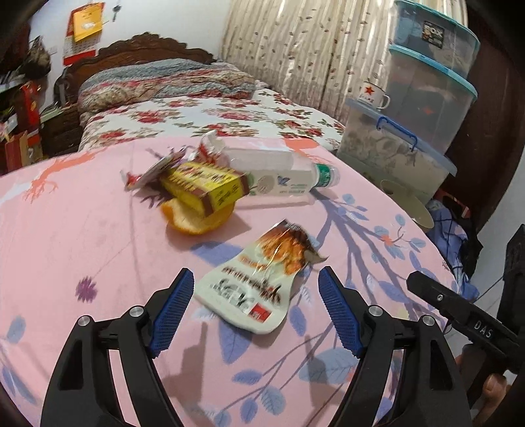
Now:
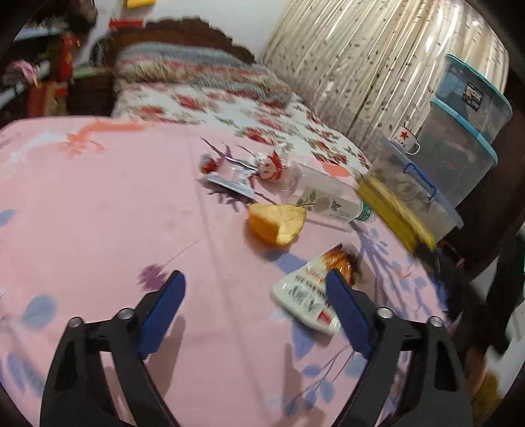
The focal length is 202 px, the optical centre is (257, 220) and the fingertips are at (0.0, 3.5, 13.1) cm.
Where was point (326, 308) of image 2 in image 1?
[263, 301]
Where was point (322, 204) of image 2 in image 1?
[266, 183]
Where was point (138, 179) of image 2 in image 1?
[82, 205]
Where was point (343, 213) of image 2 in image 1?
[296, 186]
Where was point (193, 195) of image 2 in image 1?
[125, 207]
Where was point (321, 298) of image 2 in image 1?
[254, 289]
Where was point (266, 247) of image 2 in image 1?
[192, 242]
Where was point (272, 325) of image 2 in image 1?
[191, 325]
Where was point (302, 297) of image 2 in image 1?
[230, 291]
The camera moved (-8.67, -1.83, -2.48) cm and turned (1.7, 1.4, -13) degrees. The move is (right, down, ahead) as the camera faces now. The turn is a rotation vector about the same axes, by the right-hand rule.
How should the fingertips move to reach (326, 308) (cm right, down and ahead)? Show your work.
Same point in image 1: (263, 301)
Lens distortion: too large to triangulate
Depth ≈ 18.5 cm
Right of the camera ≈ 7.1 cm
Down from the camera ≈ 9.1 cm
Offset = (right, down, depth) - fingertips = (7.1, 9.1, 18.5) - (0.0, 3.5, 13.1) = (7.1, 5.6, 5.4) cm
Would the fingertips close on that exact spot? no
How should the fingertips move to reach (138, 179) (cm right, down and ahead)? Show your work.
Same point in image 1: (82, 205)
Lens distortion: too large to triangulate
Depth ≈ 21.8 cm
Right of the camera ≈ -14.9 cm
Down from the camera ≈ -5.2 cm
Offset = (right, down, depth) - fingertips = (-14.9, -5.2, 21.8) - (0.0, 3.5, 13.1) = (-14.9, -8.7, 8.7) cm
Would the fingertips close on that exact spot? no
